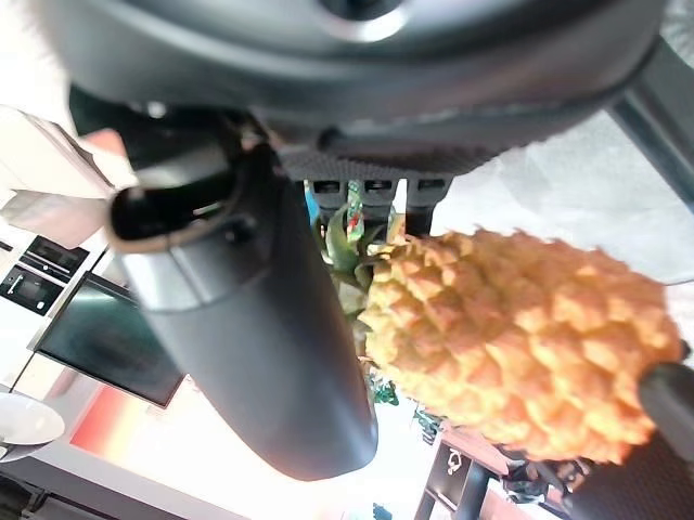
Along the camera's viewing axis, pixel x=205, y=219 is 58 mm out.
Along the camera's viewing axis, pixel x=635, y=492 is 162 mm out.
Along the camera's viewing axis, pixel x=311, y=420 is 83 mm out.
